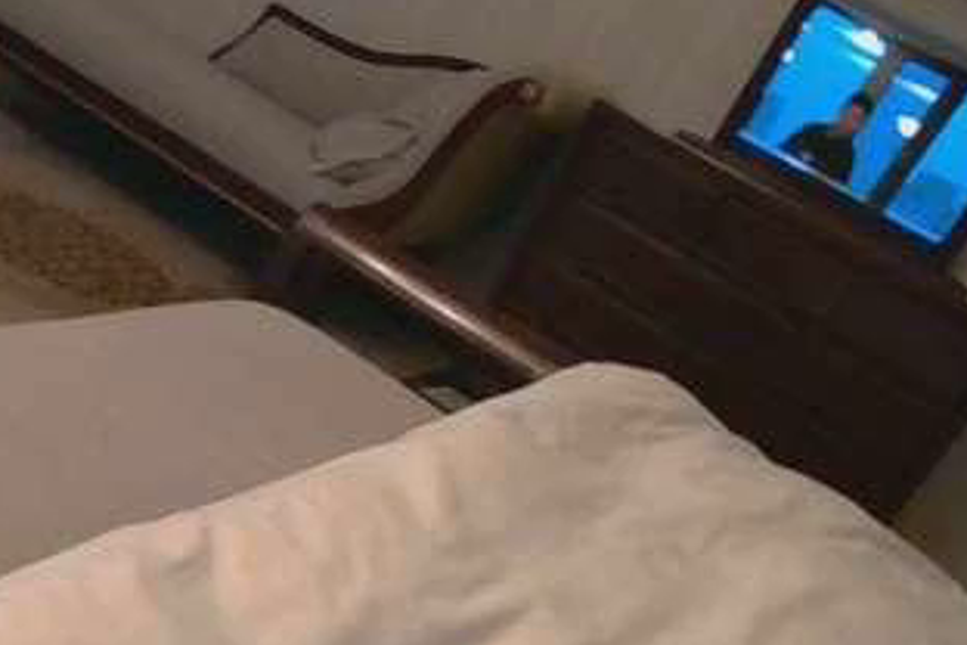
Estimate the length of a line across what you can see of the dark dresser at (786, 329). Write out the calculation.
Real span ≈ 110.9 cm
Edge pixels: (543, 201), (963, 422)
Span in pixels = √((963 − 543)² + (422 − 201)²) = 475 px
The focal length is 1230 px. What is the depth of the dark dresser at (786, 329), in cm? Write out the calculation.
Distance = focal length × real span / span in pixels = 1230 × 110.9 / 475 = 287.2 cm
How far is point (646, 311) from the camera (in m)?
3.03
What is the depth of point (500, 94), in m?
2.83
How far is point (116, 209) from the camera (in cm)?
329.1
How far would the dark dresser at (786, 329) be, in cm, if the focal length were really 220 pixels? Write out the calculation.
Distance = focal length × real span / span in pixels = 220 × 110.9 / 475 = 51.4 cm
